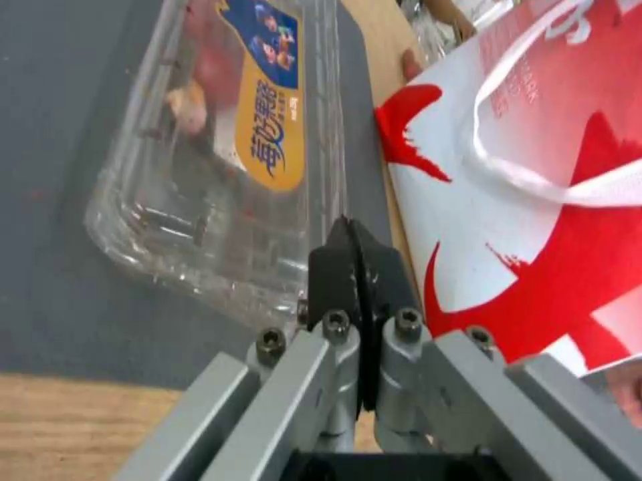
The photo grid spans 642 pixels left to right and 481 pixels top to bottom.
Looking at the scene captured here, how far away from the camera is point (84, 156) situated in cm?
13.5

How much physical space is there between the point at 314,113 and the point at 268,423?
0.245 m

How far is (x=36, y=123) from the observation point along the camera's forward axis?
125 mm

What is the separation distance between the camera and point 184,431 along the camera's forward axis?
0.066m

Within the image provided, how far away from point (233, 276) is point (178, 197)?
1.63 inches

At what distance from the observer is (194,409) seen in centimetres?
7.0

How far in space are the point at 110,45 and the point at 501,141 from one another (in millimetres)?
263

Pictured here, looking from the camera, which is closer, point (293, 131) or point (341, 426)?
point (341, 426)

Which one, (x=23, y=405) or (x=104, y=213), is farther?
(x=104, y=213)

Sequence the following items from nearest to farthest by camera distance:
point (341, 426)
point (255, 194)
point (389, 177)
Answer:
point (341, 426) < point (255, 194) < point (389, 177)

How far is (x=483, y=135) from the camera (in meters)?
0.266

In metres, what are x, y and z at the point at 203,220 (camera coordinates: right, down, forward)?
(-0.062, -0.009, 0.172)

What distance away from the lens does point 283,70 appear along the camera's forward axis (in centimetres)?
26.2

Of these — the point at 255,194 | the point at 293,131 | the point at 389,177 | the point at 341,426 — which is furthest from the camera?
the point at 389,177

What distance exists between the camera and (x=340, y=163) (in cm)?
29.5

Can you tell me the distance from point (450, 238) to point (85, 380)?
0.288 m

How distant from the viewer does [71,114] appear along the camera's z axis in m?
0.135

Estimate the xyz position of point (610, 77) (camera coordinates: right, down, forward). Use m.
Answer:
(0.188, -0.081, 0.209)

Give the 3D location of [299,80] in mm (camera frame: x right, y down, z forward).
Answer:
(-18, -105, 277)

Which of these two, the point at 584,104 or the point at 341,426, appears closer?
the point at 341,426

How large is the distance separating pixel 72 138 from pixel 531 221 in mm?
294

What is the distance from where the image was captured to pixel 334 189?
0.901 ft

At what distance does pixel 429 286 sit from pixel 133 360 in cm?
27.0
